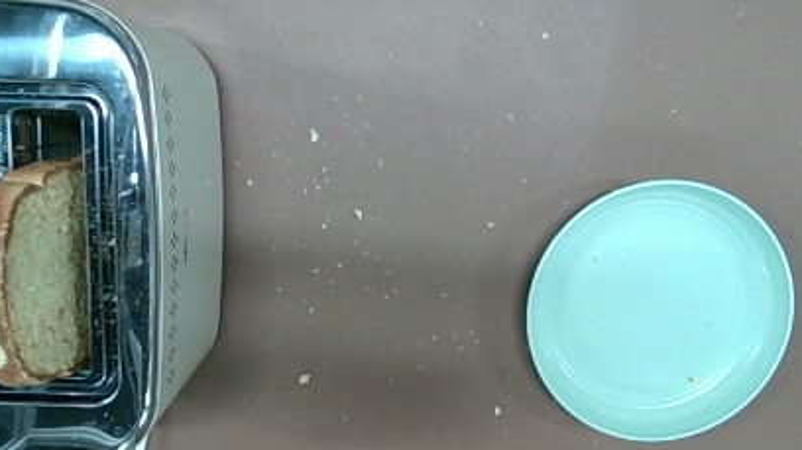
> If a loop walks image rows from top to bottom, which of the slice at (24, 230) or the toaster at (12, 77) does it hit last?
the slice
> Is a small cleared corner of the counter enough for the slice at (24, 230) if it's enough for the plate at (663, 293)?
yes
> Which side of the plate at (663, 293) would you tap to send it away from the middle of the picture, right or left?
left
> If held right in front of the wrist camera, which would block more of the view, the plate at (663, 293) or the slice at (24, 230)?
the plate
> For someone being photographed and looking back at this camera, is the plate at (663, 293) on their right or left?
left
